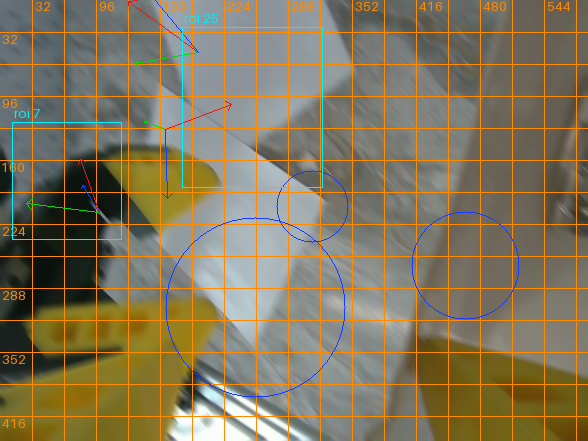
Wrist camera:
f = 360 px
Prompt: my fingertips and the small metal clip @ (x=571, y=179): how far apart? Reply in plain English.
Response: About 23.8 cm straight-line.

